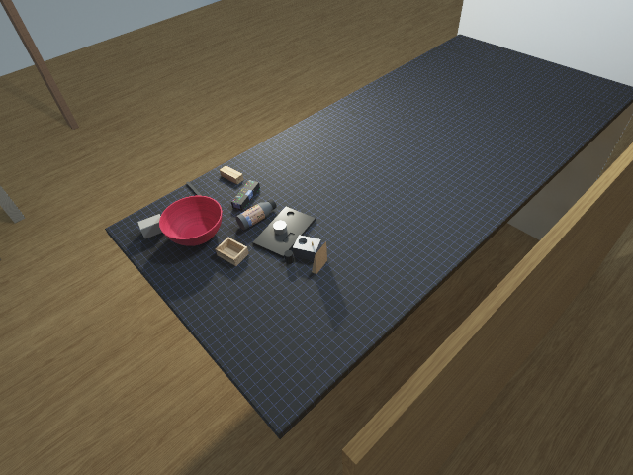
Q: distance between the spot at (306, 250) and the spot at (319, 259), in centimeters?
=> about 5.1 centimeters
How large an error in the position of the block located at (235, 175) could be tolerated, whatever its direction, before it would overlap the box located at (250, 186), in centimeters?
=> about 4.1 centimeters
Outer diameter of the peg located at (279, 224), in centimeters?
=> about 3.7 centimeters
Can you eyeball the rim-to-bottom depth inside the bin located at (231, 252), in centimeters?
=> about 2.3 centimeters
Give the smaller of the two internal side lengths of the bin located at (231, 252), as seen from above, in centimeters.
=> about 4.4 centimeters
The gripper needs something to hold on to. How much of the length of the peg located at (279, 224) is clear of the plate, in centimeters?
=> about 1.9 centimeters
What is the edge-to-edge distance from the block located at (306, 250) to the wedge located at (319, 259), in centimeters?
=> about 0.9 centimeters
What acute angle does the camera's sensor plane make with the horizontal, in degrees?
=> about 43°
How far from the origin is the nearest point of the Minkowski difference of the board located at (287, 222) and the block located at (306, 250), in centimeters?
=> about 1.0 centimeters
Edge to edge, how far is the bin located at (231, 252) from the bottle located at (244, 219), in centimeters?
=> about 5.6 centimeters
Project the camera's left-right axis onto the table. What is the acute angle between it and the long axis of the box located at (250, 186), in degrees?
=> about 66°
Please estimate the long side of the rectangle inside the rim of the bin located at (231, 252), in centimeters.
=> about 6.2 centimeters
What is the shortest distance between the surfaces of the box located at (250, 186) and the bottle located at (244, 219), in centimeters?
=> about 3.9 centimeters
